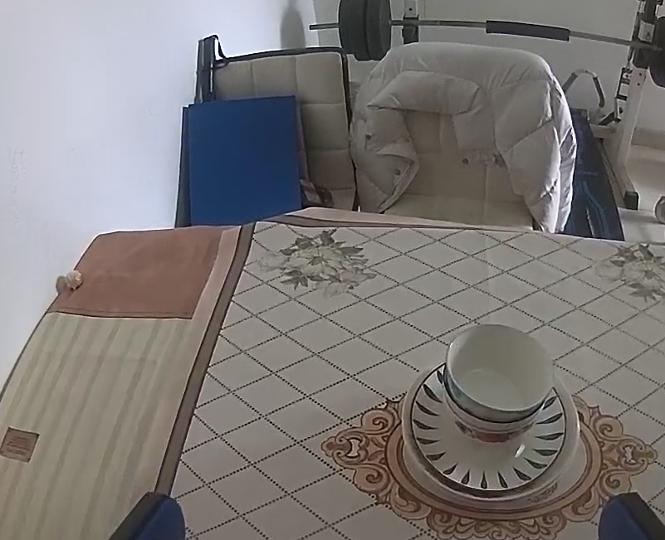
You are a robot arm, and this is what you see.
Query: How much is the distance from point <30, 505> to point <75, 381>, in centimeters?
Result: 21.3 cm
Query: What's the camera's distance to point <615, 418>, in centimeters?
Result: 55.1 cm
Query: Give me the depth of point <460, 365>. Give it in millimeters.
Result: 507 mm
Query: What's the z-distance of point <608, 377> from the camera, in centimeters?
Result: 59.6 cm
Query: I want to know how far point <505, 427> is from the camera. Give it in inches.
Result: 18.5 in
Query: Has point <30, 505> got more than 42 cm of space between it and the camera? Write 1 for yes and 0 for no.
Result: 1
